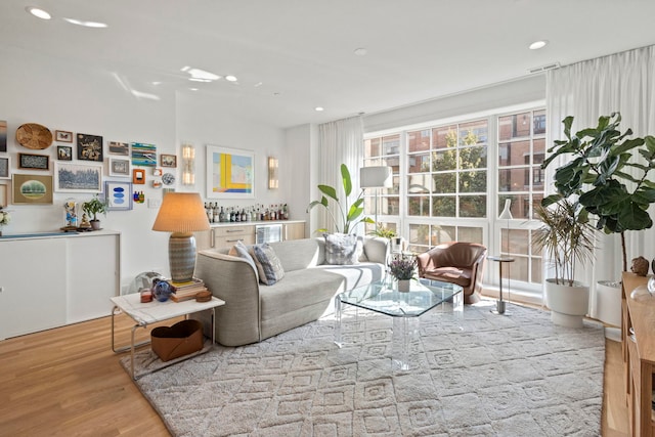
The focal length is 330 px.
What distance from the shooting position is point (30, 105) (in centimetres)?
336

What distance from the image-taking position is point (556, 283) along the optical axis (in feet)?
10.6

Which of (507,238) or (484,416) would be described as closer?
(484,416)

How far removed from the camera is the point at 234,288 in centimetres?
272

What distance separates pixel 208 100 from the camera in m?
4.81

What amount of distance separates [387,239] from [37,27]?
13.5 ft

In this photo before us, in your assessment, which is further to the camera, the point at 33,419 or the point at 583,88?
the point at 583,88

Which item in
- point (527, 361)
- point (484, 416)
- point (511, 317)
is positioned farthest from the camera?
point (511, 317)

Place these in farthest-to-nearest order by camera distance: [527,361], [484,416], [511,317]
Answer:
1. [511,317]
2. [527,361]
3. [484,416]

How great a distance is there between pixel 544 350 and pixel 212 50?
395 centimetres

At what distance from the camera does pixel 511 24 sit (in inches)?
107

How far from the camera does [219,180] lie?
536 centimetres

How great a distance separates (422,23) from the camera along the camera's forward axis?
270 cm

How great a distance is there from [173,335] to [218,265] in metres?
0.66

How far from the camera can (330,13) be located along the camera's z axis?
8.45 feet

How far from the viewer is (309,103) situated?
489 centimetres

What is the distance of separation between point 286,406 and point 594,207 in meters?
2.68

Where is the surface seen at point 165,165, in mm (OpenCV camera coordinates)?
(-2098, -688, 4324)

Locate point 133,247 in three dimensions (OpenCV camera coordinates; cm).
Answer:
(-236, 35, 407)

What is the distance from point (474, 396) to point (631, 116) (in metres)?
3.11

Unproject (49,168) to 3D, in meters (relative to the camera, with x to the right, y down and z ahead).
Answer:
(-2.88, -0.52, 3.47)

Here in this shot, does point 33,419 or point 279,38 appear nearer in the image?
point 33,419

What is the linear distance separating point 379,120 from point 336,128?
818 millimetres
